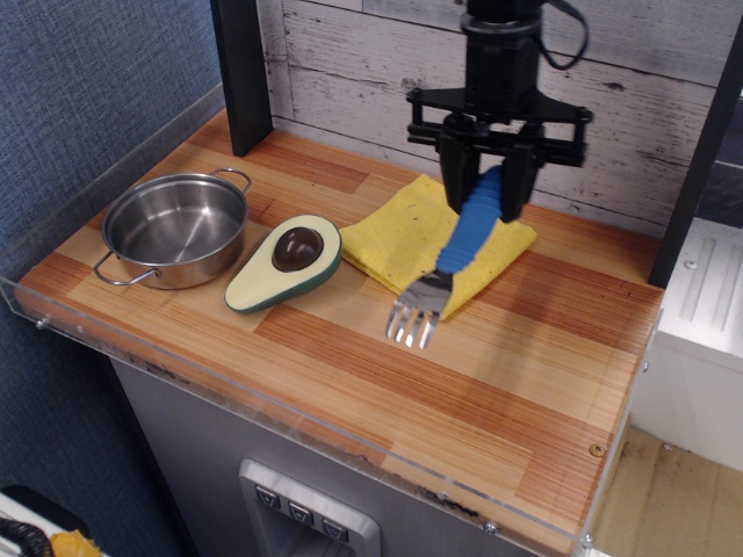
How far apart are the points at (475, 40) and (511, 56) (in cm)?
2.0
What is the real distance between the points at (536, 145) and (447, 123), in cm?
5.3
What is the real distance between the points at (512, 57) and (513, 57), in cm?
0.1
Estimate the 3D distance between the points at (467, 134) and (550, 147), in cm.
4.7
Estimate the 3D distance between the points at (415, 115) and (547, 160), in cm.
8.0
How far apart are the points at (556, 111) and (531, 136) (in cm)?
1.8
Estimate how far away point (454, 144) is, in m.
0.394
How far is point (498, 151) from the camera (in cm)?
39.5
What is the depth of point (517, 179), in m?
0.389
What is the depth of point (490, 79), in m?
0.366
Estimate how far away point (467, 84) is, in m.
0.373
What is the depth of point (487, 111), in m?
0.376
